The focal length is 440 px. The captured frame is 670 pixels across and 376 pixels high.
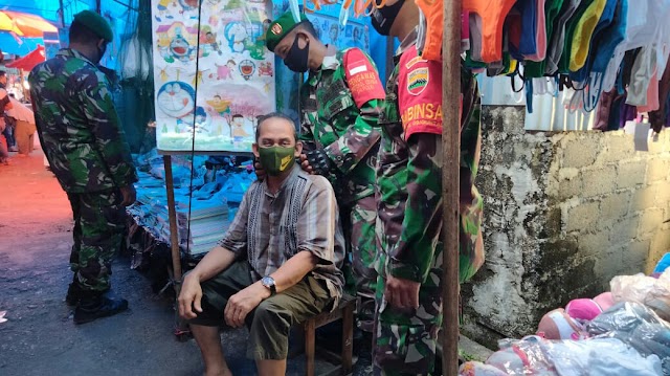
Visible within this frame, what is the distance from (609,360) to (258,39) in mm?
2460

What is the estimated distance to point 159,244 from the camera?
3430 millimetres

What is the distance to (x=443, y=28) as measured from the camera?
1.32 meters

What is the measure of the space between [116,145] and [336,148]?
5.60ft

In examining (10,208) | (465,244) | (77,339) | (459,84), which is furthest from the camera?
(10,208)

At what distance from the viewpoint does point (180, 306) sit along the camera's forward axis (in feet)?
7.53

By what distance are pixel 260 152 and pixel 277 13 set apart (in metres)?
0.98

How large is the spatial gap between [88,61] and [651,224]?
4.51 metres

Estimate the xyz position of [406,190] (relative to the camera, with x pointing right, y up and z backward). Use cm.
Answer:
(27, -1, -165)

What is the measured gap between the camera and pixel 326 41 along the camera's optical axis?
3146mm

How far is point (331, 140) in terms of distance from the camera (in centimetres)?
271

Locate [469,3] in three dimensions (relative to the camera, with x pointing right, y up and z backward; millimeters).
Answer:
(400, 548, -1297)

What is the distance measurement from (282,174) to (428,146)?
1.10m

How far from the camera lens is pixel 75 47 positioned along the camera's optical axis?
307 cm

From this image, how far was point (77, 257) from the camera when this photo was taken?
11.2 feet

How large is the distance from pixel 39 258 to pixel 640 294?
5234 mm

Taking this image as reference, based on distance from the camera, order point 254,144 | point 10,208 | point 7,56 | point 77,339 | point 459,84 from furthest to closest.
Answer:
point 7,56, point 10,208, point 77,339, point 254,144, point 459,84

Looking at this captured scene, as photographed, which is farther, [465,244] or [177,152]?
[177,152]

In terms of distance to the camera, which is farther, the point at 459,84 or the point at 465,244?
the point at 465,244

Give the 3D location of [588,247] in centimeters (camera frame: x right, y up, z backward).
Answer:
(174, -41, -299)

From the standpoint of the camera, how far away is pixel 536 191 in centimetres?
261

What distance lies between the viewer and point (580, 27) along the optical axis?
1.30 metres

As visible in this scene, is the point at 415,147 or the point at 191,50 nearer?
the point at 415,147
